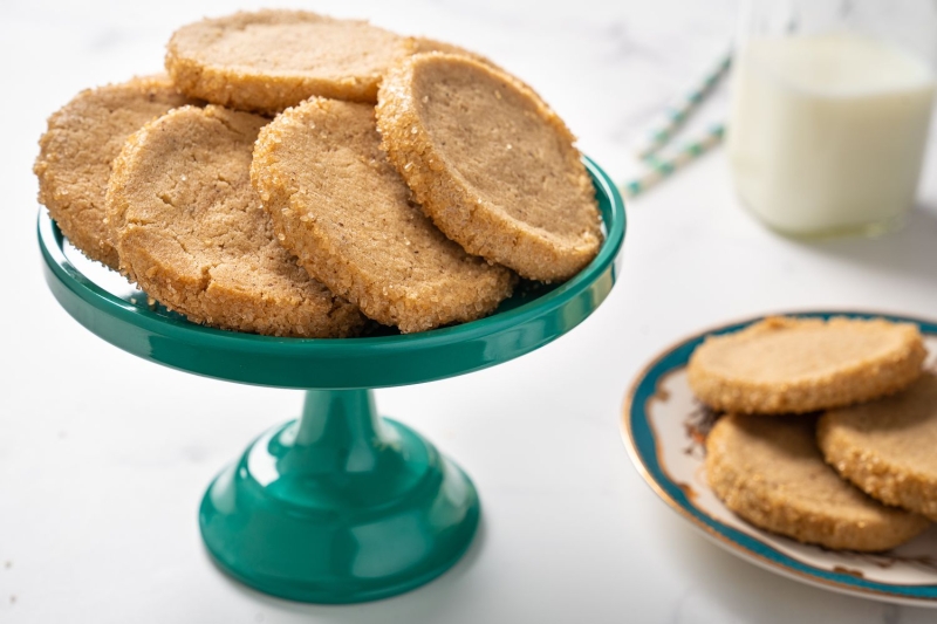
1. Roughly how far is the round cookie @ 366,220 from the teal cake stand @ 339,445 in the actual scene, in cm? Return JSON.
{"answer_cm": 10.3}
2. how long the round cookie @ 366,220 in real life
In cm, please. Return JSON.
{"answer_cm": 7.7}
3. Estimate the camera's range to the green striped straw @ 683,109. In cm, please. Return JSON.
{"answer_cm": 89.5}
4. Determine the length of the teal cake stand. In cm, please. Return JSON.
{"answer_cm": 16.6}
